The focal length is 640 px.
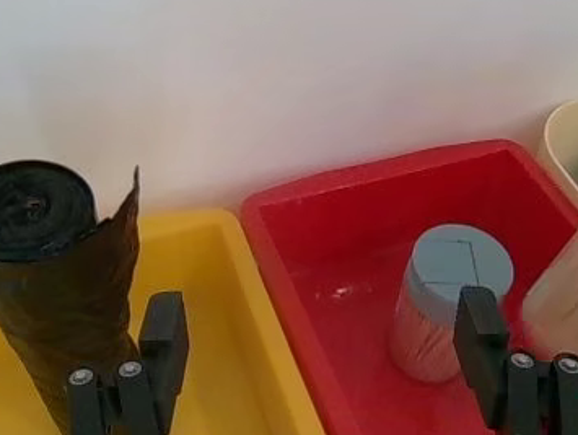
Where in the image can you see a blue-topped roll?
(445, 302)

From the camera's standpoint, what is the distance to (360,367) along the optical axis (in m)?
0.369

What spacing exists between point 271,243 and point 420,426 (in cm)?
13.1

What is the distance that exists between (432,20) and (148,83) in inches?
5.93

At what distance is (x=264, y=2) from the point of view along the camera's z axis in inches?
11.59

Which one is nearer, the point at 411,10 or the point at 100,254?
the point at 100,254

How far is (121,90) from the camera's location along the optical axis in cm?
29.7

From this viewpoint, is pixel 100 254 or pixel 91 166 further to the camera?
pixel 91 166

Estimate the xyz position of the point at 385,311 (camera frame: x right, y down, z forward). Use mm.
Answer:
(61, 59, 399)

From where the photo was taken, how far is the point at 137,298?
36.2 cm

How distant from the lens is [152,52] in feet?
0.952

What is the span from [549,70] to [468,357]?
0.977 feet

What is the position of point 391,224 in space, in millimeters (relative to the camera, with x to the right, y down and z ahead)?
(66, 4, 411)

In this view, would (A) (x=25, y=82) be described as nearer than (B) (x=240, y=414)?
Yes

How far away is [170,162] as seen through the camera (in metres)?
0.335

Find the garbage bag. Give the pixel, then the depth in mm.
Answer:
[49,287], 208 mm

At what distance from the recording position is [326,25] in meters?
0.315

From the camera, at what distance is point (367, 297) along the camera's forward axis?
15.93 inches

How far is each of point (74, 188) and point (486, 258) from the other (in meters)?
0.198
